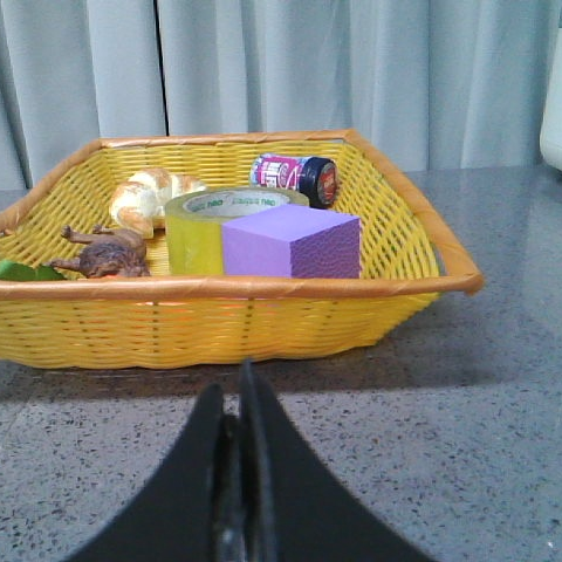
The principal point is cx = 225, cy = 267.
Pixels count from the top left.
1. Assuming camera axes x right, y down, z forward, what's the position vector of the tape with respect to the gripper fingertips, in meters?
[-0.025, -0.068, 0.290]
